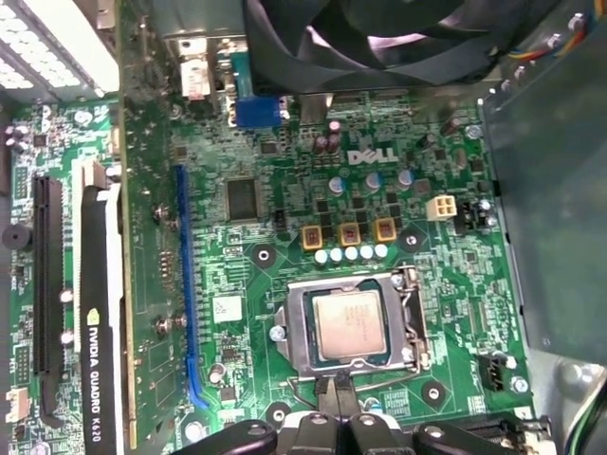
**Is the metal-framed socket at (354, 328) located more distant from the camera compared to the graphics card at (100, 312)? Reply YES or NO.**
YES.

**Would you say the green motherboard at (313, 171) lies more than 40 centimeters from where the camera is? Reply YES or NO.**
NO.

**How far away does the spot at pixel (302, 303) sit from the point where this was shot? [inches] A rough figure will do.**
That's 7 inches.

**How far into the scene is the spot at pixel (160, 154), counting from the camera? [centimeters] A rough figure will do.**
Roughly 15 centimeters from the viewpoint.

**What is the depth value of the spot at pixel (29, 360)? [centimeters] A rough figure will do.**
Roughly 17 centimeters from the viewpoint.

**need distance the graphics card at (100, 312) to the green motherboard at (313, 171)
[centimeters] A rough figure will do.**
Looks like 12 centimeters.

